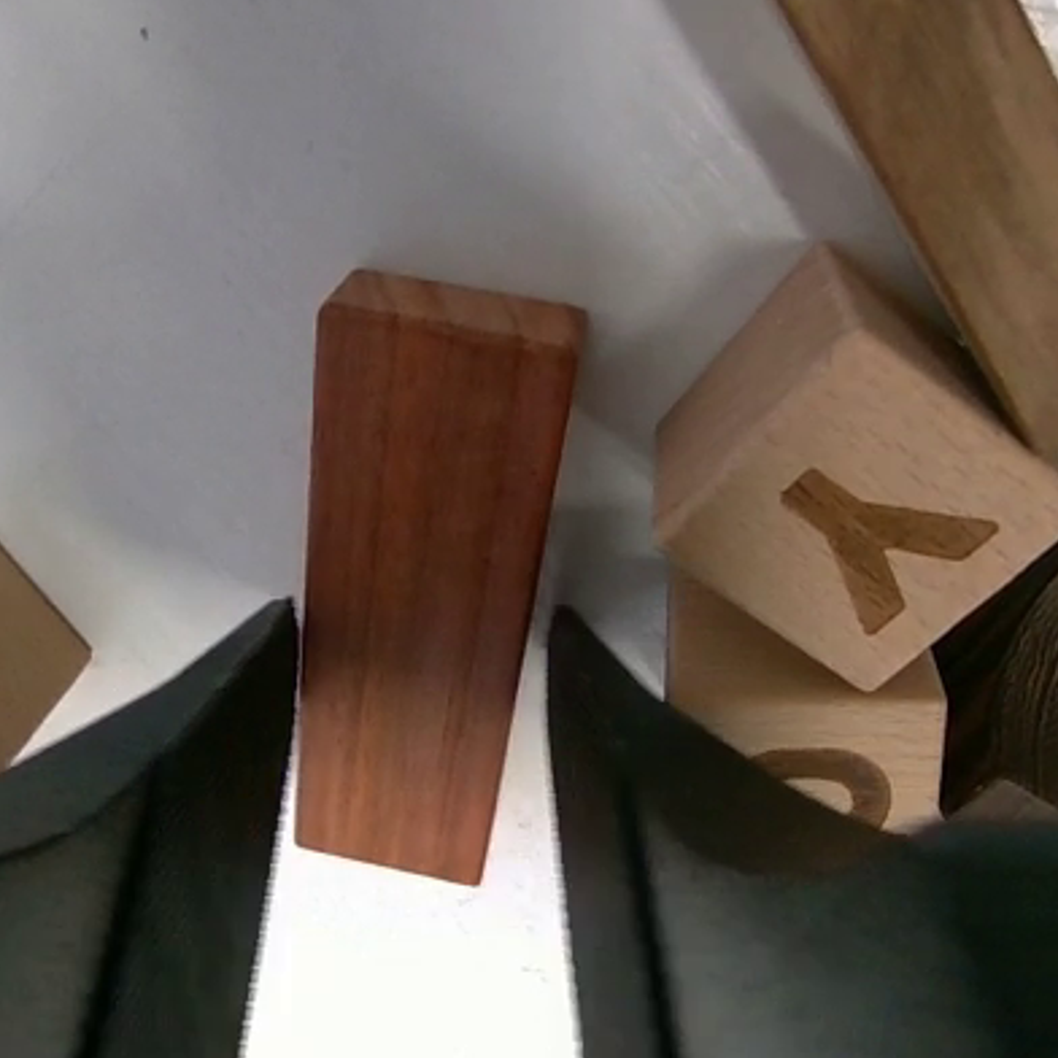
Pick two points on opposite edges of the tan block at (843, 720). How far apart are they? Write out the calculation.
True size ≈ 3.1 cm
Edge pixels: (667, 662), (941, 753)
Size in pixels = √((941 - 667)² + (753 - 662)²) = 289 px
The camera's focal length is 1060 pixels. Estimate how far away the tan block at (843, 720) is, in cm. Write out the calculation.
Depth = focal length × true size / size in pixels = 1060 × 3.1 / 289 = 11.4 cm
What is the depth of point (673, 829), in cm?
7.5
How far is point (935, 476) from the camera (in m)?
0.099
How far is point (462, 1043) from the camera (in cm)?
20.6
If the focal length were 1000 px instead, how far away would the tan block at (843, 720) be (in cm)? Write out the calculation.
Depth = focal length × true size / size in pixels = 1000 × 3.1 / 289 = 10.7 cm
